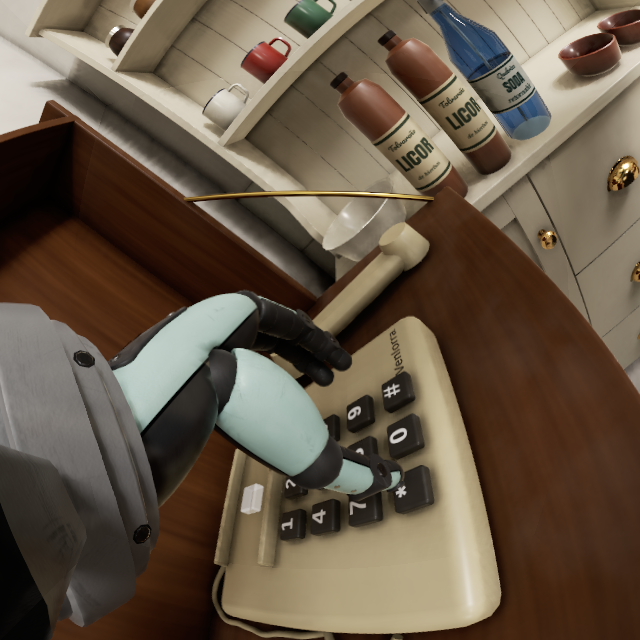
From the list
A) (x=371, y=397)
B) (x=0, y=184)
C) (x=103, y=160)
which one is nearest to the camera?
(x=371, y=397)

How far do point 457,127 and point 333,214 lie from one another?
0.508 m

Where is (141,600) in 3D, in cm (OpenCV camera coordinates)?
(-17.4, 27.4, 18.7)

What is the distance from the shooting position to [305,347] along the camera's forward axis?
0.524 feet

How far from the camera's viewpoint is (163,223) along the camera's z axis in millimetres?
409

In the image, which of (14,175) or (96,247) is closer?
(14,175)

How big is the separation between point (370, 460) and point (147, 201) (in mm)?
445

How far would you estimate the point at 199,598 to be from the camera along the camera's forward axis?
0.746 feet

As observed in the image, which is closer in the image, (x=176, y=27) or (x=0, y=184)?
(x=0, y=184)

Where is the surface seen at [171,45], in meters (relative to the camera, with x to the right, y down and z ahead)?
(-0.394, -0.728, 0.550)

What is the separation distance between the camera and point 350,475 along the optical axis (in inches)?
3.63

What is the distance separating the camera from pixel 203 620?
0.690 feet

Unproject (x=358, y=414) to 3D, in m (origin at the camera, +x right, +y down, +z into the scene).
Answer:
(0.025, 0.060, 0.195)

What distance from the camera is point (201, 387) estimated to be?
0.219ft

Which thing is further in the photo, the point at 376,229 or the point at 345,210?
the point at 345,210

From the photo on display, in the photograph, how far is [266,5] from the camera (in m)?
0.499

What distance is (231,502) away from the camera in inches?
9.70

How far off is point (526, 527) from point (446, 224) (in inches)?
12.09

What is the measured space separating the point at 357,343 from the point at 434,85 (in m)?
0.367

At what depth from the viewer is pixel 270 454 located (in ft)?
0.255

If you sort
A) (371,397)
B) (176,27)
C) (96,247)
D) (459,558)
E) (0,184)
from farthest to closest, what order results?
(176,27) → (96,247) → (0,184) → (371,397) → (459,558)

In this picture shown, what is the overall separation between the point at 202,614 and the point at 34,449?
1.191 ft

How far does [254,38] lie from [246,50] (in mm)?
39
